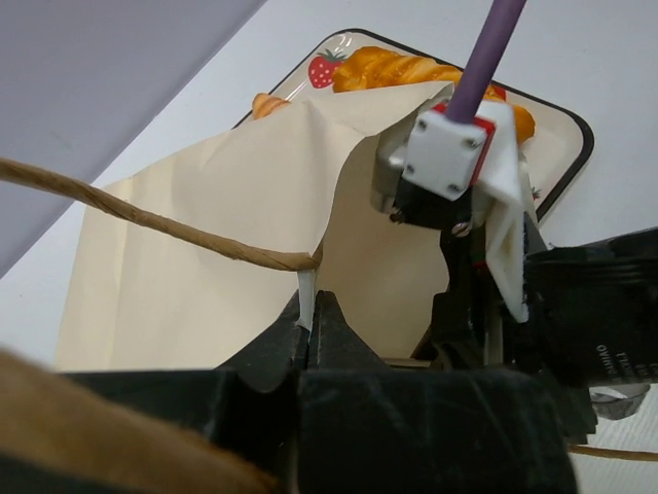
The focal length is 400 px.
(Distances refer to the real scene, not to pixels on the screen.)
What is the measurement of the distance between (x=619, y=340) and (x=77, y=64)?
579 millimetres

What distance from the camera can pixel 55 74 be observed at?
458mm

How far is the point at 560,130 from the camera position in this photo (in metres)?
0.403

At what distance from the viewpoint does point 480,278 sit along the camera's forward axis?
0.500 feet

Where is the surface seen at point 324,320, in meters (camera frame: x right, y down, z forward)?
(-0.002, 0.018, 0.109)

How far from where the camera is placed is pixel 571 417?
161 mm

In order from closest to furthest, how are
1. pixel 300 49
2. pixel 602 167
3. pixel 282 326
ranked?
pixel 282 326
pixel 602 167
pixel 300 49

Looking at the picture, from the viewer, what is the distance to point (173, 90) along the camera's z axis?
576 millimetres

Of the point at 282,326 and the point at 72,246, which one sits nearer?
the point at 282,326

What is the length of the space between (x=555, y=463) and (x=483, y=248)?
0.123 meters

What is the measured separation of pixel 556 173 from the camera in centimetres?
38.8

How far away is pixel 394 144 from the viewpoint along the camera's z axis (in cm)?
12.7

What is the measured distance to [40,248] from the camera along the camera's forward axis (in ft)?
1.681

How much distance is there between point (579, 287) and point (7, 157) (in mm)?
575

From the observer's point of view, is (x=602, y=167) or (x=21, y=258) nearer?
(x=602, y=167)

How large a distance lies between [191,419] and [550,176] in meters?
0.431

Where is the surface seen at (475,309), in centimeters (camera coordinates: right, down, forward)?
(5.2, 2.1, 14.7)
